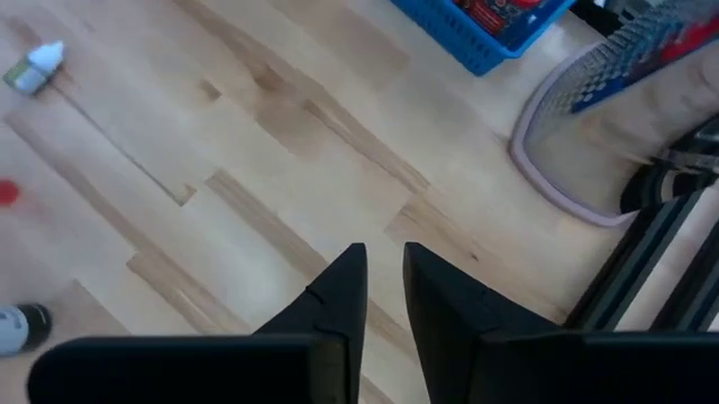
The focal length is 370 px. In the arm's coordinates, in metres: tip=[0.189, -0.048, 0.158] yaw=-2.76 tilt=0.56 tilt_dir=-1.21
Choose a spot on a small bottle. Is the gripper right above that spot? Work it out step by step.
Small bottle: pixel (34, 71)
Spot straight below the gripper: (369, 270)
Gap right in the image ~ -0.257 m
Gap up in the image ~ 0.148 m
Image right, in the arm's axes = (cos(yaw), sin(yaw)) = (cos(-2.76), sin(-2.76)) = (-0.928, -0.372)
Image up, in the arm's axes = (-sin(yaw), cos(yaw)) = (0.372, -0.928)
Move = gap right * image right + gap up * image up = -0.257 * (-0.928, -0.372) + 0.148 * (0.372, -0.928) = (0.294, -0.042) m
New position = tip + move = (0.189, -0.048) + (0.294, -0.042) = (0.483, -0.090) m
Distance to move = sqrt(0.294**2 + (-0.042)**2) = 0.297 m
Lined up (within 0.02 m)? 0.297 >= 0.02, so no
